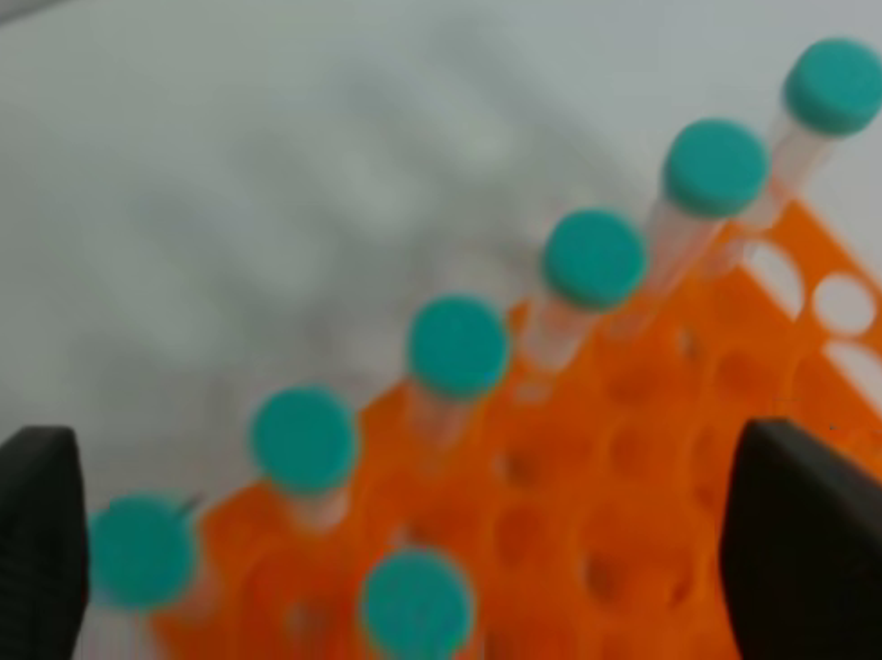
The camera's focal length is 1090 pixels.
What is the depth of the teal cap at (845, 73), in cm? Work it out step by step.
Real span ~ 2.4 cm
Endpoints: (810, 127), (865, 45)
Span in the image = sqrt((865 - 810)**2 + (127 - 45)**2) = 99 px
Depth = focal length * real span / span in the image = 1090 * 2.4 / 99 = 26.4 cm
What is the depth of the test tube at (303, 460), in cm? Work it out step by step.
Real span ~ 2.0 cm
Endpoints: (271, 482), (355, 427)
Span in the image = sqrt((355 - 271)**2 + (482 - 427)**2) = 100 px
Depth = focal length * real span / span in the image = 1090 * 2.0 / 100 = 21.8 cm
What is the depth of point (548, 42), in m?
0.411
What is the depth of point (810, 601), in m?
0.089
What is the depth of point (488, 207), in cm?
37.7
